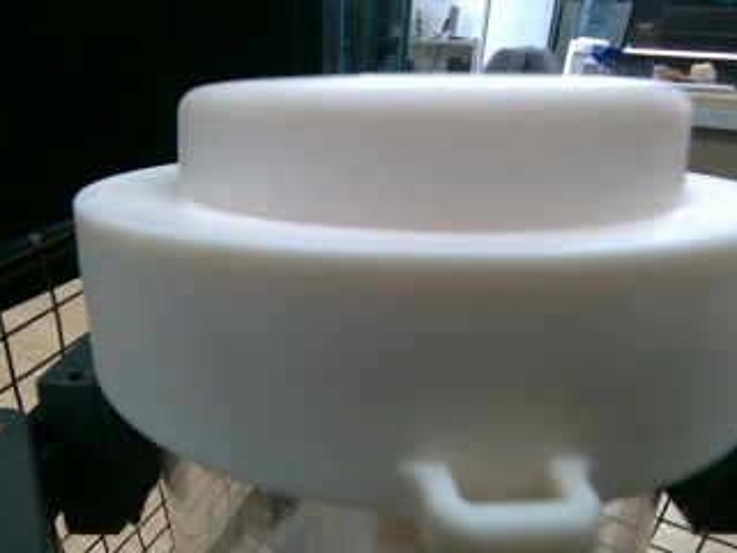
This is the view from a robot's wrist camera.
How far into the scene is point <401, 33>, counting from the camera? around 63.3in
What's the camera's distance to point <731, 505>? around 2.9in
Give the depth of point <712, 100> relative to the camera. around 44.6in
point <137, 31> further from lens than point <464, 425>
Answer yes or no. yes
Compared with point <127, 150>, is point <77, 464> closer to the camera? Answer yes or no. yes
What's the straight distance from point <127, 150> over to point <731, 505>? around 53.3in
